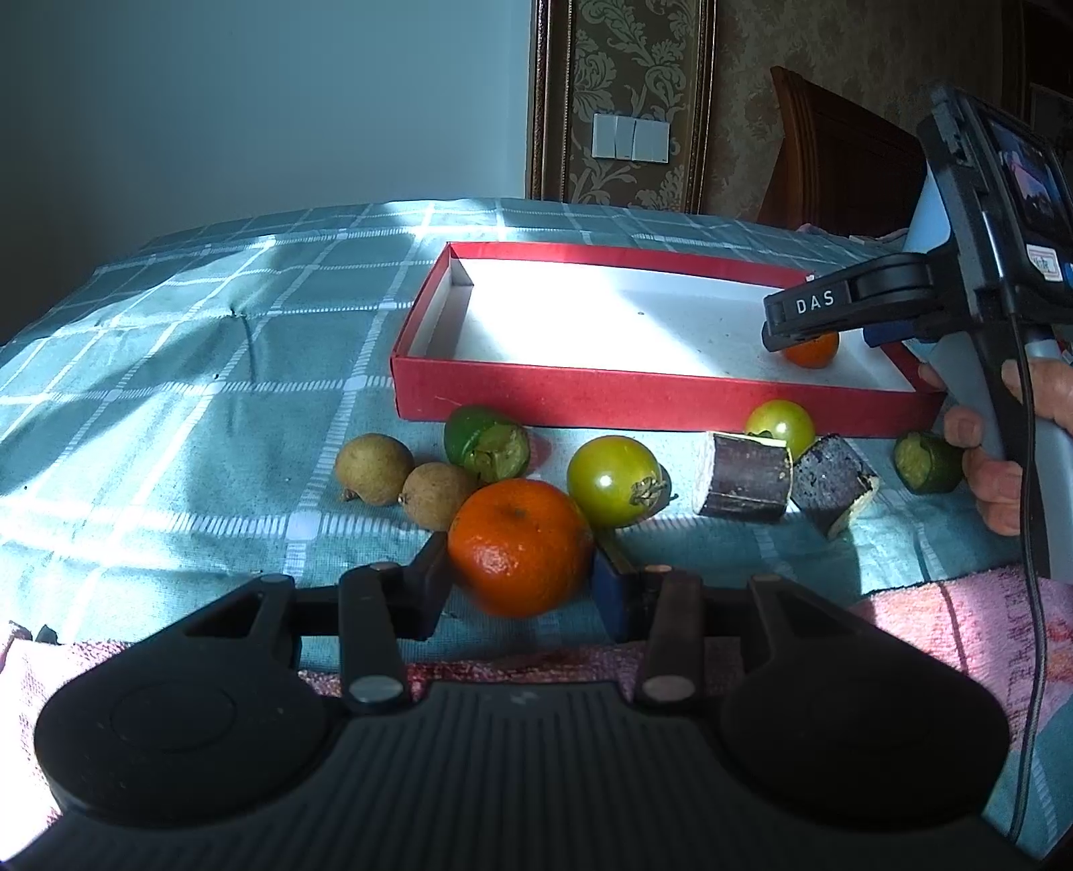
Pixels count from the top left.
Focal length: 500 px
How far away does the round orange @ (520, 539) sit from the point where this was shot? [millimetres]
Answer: The depth is 130 millimetres.
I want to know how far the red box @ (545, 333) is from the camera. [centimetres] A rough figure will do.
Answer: About 31 centimetres from the camera.
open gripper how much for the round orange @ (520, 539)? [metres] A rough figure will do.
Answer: Probably around 0.04 metres.
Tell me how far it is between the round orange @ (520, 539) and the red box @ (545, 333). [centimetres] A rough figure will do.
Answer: About 20 centimetres.
